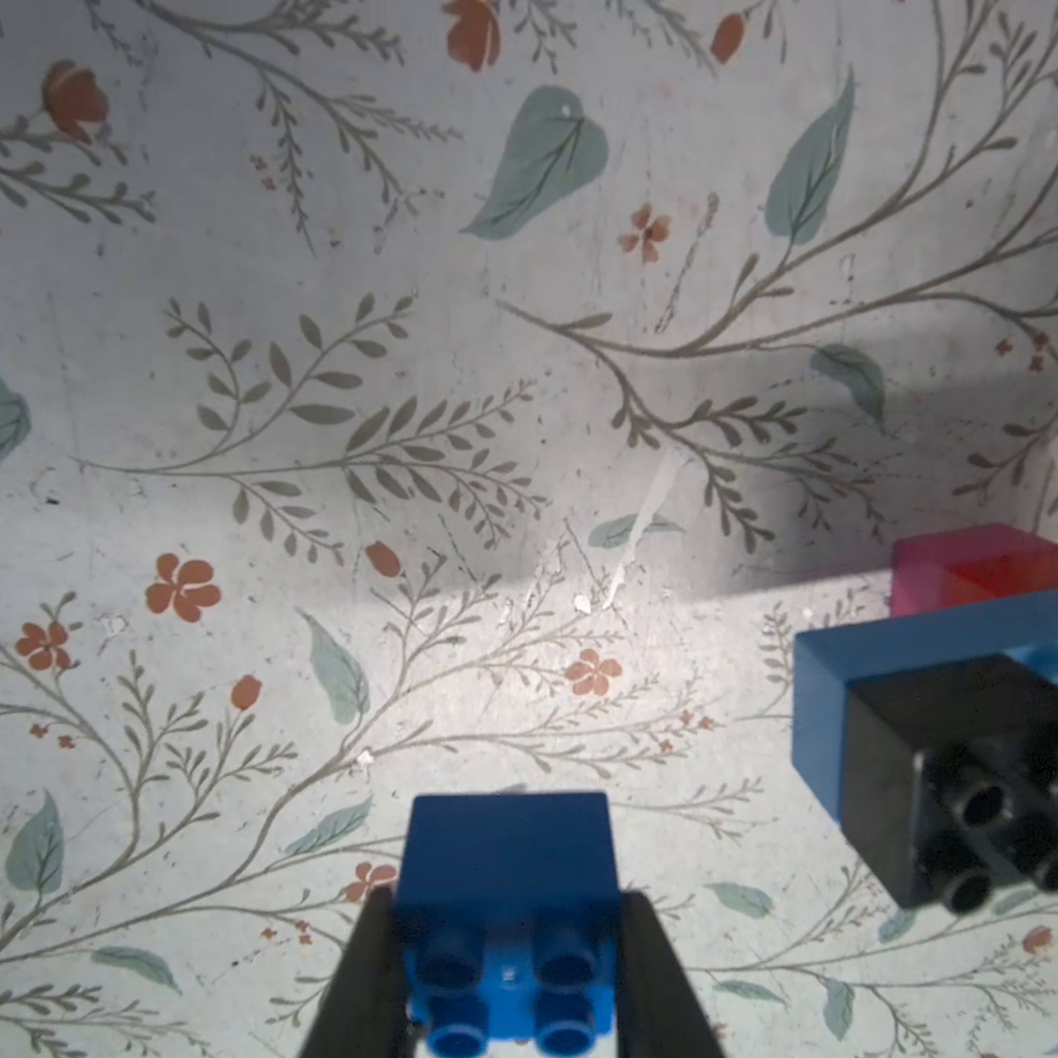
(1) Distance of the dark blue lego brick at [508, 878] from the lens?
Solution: 8.9 centimeters.
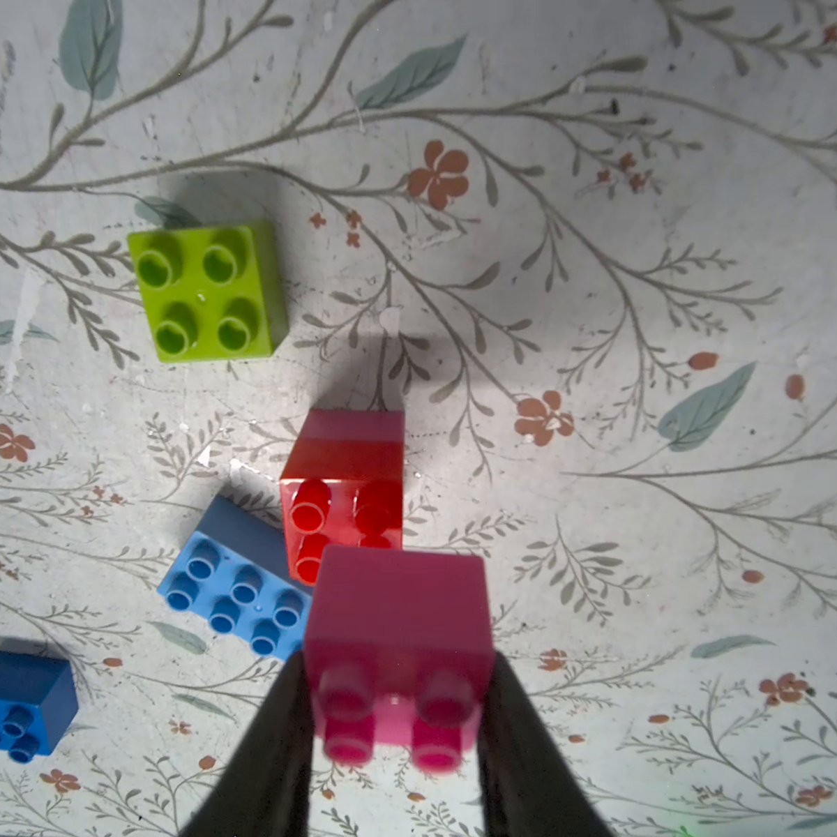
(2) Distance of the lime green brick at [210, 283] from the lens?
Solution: 11.9 centimeters.
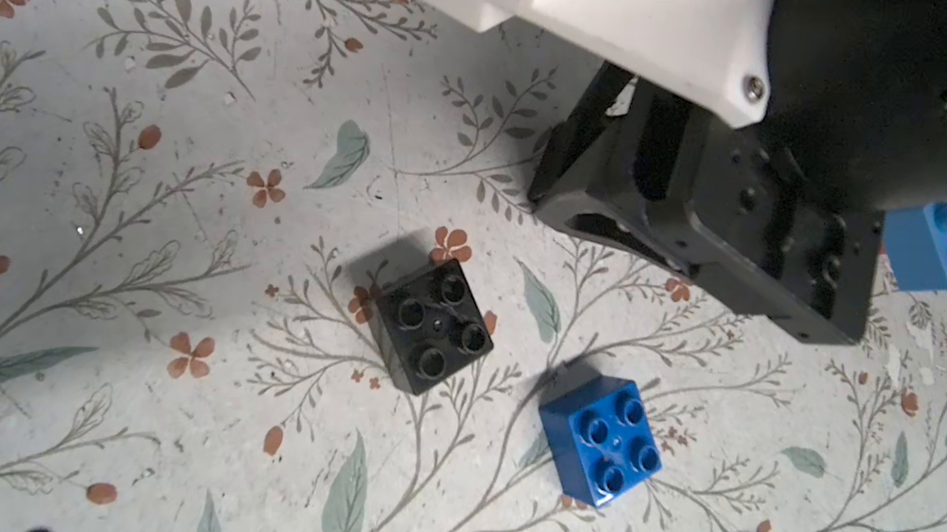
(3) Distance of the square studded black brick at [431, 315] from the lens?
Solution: 20.4 centimeters.
